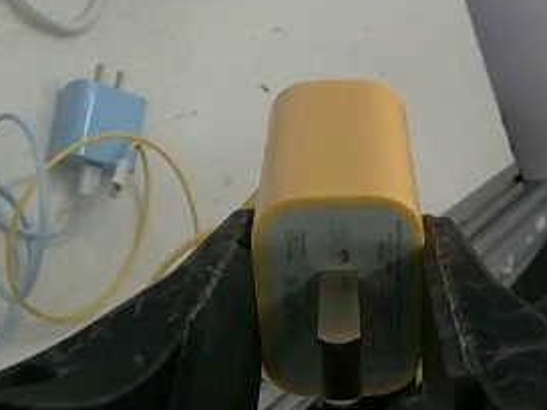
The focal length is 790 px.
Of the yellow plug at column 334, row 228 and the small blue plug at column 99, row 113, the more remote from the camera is the small blue plug.
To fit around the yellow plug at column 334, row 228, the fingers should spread 2.6 centimetres.
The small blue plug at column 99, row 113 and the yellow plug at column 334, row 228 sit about 32.9 centimetres from each other.
